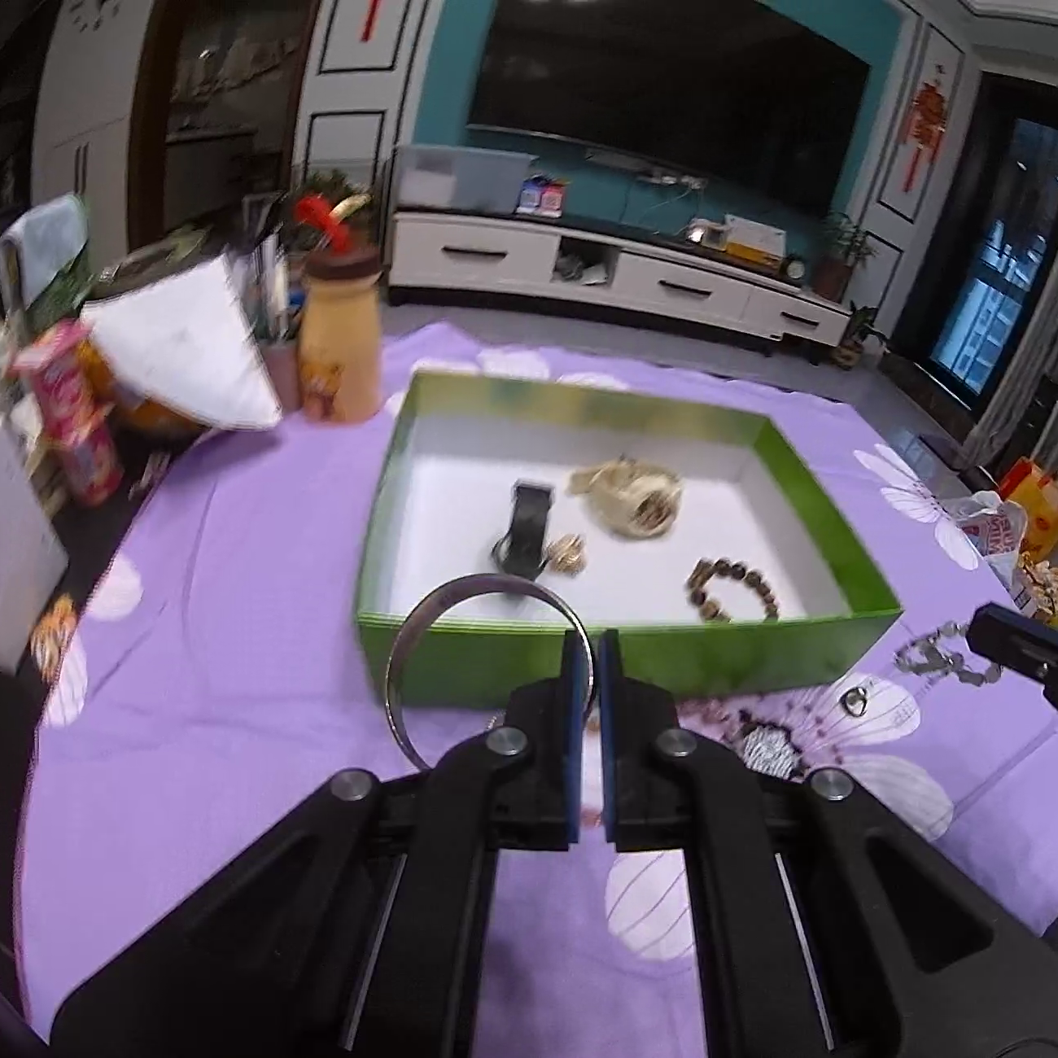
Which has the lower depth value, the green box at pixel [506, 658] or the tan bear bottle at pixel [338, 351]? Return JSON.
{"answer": "green box"}
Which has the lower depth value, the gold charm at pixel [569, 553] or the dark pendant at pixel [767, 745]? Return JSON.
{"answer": "dark pendant"}
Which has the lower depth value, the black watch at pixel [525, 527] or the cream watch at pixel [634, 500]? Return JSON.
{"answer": "black watch"}
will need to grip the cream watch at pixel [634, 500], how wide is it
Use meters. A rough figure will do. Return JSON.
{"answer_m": 0.08}
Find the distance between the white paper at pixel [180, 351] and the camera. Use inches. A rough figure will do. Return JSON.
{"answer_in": 11}
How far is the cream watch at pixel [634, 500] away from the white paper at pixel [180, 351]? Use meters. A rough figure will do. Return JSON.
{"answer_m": 0.38}
